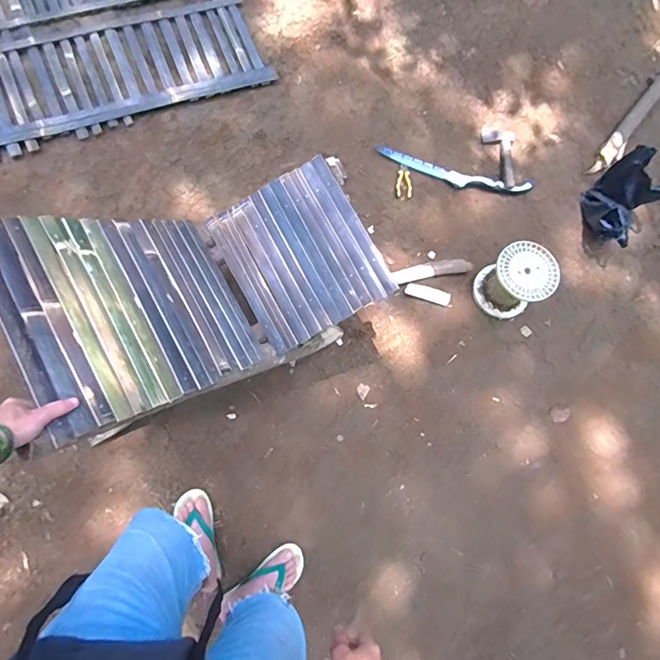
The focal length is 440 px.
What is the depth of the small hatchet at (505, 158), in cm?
163.1
